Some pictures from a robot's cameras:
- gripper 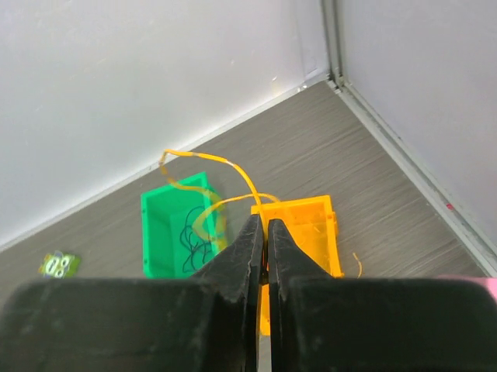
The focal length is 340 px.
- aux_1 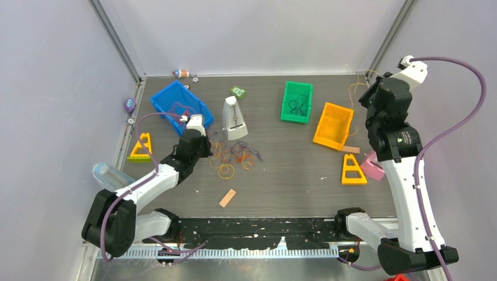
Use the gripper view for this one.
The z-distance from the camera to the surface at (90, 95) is 57.3 cm.
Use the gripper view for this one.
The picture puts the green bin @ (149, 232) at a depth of 54.8 cm.
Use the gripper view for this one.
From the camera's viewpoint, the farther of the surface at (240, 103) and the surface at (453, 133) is the surface at (240, 103).
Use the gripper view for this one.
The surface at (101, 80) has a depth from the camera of 55.9 cm.
